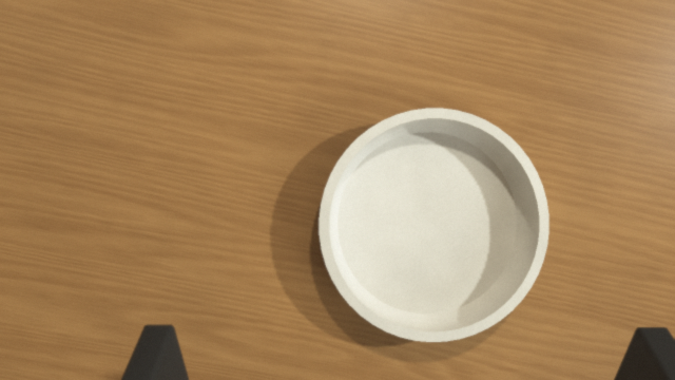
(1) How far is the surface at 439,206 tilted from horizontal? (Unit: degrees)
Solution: around 0°
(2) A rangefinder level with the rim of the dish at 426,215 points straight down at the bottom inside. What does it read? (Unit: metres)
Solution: around 0.012m
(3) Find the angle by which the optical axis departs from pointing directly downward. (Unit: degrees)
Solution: around 4°
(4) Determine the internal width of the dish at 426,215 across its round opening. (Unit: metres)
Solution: around 0.081m
